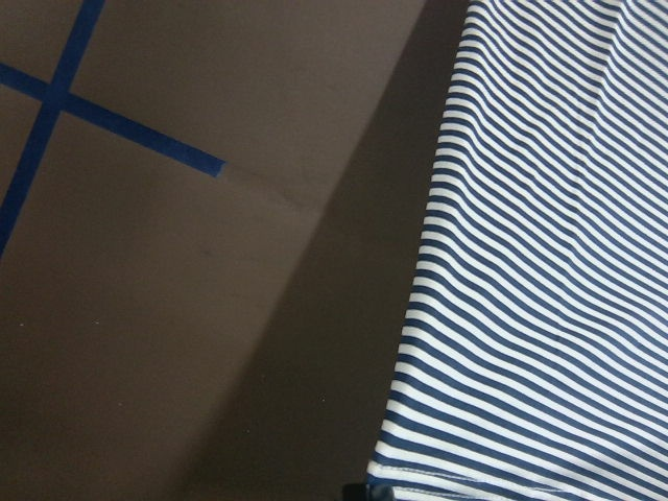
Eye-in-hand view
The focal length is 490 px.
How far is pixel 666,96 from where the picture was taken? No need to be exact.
28 cm
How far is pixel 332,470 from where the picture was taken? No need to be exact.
29 cm
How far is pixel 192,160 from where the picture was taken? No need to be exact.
26 cm
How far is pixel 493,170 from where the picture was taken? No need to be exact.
24 cm
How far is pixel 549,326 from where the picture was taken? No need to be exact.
24 cm
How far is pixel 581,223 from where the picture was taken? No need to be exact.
26 cm
